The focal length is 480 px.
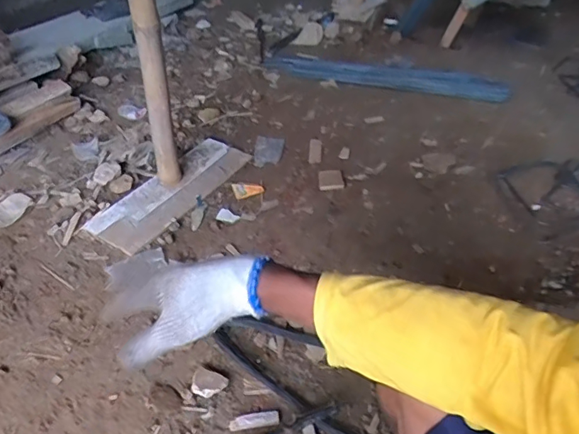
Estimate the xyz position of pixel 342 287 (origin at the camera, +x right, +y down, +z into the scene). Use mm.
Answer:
(43, 58, 393)

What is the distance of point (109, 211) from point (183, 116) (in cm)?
57.4

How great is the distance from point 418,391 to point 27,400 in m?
0.802

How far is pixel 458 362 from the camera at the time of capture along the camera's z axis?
0.353 m

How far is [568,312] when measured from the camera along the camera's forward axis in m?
0.969

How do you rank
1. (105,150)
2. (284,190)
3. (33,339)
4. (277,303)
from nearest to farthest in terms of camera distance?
(277,303), (33,339), (284,190), (105,150)

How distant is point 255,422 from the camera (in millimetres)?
837

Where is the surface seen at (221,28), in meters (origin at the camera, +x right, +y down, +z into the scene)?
(-0.382, -1.055, 2.685)

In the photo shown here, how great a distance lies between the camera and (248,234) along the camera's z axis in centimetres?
125.3

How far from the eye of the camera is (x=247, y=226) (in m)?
1.273

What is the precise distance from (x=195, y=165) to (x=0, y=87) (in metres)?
0.848

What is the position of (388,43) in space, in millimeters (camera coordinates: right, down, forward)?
(498, -871, 2410)

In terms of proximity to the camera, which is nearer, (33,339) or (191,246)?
(33,339)

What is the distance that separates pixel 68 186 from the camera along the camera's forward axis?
4.616 feet

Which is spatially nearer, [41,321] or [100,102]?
[41,321]

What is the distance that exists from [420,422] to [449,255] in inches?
31.58

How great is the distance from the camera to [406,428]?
438mm

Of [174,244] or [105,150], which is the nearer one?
[174,244]

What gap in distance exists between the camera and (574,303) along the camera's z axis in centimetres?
97.7

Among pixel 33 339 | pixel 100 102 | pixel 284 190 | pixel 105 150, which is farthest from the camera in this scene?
pixel 100 102

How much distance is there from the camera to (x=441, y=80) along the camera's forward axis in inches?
70.22

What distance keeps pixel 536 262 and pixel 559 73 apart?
1.047 meters

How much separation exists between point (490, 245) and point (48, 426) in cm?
102.1
